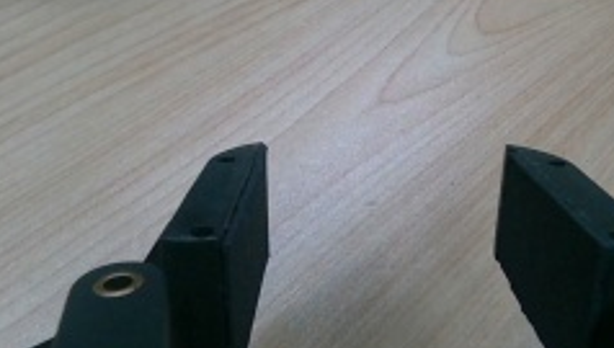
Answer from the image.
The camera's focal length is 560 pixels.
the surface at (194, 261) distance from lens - 72 millimetres
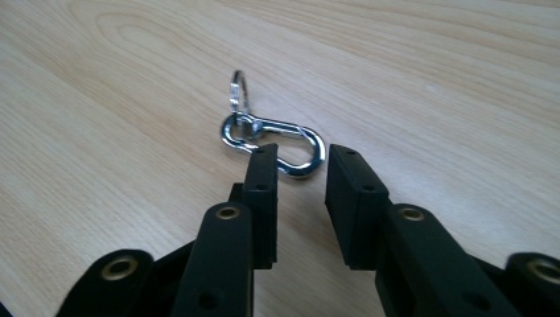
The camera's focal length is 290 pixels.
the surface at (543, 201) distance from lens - 109 millimetres
